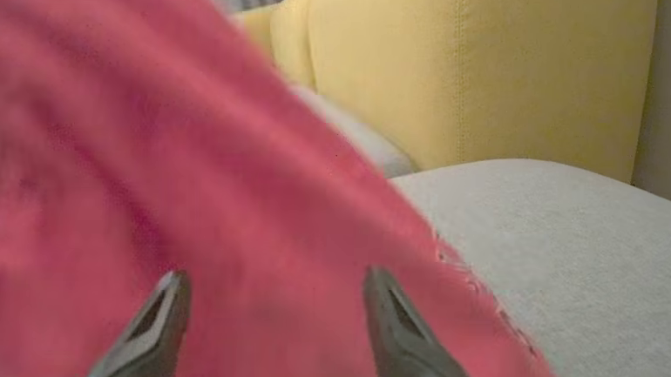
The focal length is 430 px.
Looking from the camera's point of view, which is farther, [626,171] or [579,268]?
[626,171]

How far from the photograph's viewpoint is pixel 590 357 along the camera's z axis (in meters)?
0.232

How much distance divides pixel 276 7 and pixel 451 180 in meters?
2.324

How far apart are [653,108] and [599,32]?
6.31 inches

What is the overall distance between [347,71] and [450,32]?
53.3cm

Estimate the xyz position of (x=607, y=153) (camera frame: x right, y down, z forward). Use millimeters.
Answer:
(401, -48, 709)

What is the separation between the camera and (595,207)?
384mm

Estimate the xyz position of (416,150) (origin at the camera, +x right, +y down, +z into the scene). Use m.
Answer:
(0.133, -0.061, 0.762)

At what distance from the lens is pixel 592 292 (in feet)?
0.912

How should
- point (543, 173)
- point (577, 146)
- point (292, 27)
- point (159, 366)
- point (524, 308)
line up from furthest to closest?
point (292, 27) > point (577, 146) > point (543, 173) > point (524, 308) > point (159, 366)

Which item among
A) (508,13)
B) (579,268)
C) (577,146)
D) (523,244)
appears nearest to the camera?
(579,268)

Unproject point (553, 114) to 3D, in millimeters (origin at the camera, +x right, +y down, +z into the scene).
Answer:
(299, -99, 662)

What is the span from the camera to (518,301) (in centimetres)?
27.6

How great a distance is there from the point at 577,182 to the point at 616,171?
340 millimetres

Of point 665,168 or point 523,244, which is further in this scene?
point 665,168

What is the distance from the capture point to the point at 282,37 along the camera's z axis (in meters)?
2.136

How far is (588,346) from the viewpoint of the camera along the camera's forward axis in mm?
238

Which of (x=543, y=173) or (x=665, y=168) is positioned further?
(x=665, y=168)

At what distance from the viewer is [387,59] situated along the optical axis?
833 mm

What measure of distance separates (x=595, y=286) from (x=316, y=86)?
57.03 inches

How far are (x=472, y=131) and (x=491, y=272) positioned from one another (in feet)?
1.281

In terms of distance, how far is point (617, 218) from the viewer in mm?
363

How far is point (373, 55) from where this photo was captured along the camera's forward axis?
0.899m
